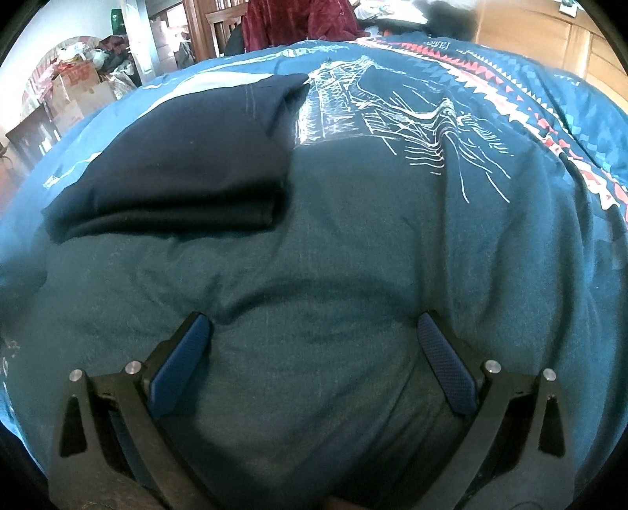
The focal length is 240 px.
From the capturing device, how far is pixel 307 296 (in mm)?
94

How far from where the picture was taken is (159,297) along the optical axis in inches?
3.91

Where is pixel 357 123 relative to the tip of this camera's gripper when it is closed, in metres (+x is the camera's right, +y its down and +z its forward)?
(0.036, -0.138, 0.039)

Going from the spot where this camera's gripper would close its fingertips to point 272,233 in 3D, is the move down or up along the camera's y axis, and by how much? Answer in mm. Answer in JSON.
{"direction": "up", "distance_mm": 45}

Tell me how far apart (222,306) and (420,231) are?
93 millimetres

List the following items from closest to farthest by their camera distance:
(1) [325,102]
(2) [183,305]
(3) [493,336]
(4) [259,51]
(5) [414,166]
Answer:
(3) [493,336], (2) [183,305], (5) [414,166], (1) [325,102], (4) [259,51]

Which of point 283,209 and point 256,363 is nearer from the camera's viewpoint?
point 256,363

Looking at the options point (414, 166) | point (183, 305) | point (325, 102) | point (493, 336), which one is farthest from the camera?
point (325, 102)

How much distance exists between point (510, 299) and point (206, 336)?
130mm

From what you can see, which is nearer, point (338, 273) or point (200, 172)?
point (338, 273)

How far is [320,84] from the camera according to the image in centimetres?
25.8

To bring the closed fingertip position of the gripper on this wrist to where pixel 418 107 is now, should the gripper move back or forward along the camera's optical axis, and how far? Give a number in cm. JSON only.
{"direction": "forward", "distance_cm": 6.3}

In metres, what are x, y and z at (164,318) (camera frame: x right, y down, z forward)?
(-0.068, 0.031, 0.094)

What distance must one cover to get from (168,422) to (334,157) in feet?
0.534

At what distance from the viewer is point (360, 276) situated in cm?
9.4

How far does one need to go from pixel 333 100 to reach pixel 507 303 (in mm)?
242

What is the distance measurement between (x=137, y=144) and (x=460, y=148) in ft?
0.796

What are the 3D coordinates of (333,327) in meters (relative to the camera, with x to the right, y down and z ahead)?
(0.008, 0.028, 0.087)

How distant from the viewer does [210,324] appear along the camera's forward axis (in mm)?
95

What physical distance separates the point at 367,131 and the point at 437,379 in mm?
158

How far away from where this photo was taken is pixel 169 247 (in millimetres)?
116

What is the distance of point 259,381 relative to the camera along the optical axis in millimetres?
79

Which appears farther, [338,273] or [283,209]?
[283,209]

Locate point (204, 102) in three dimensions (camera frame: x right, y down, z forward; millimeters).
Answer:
(-104, -146, 185)

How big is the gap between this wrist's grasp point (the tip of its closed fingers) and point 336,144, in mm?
111

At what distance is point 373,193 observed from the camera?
0.116 m

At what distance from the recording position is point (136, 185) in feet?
0.386
